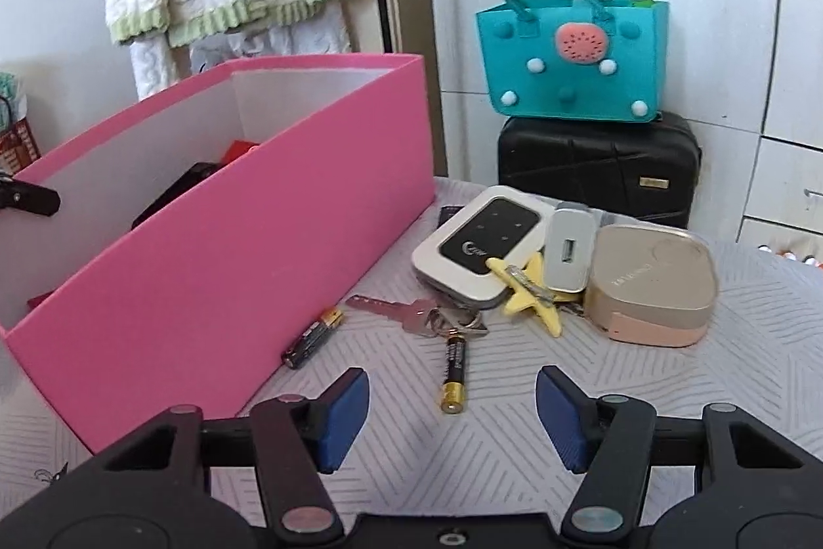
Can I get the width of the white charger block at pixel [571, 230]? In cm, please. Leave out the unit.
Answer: 2.6
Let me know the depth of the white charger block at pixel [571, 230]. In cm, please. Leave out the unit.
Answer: 25.1
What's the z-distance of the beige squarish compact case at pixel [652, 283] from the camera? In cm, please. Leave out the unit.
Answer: 24.1
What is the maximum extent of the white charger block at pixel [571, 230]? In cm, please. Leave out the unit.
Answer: 4.7
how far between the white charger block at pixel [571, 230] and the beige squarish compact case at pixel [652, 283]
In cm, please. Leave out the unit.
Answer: 5.1
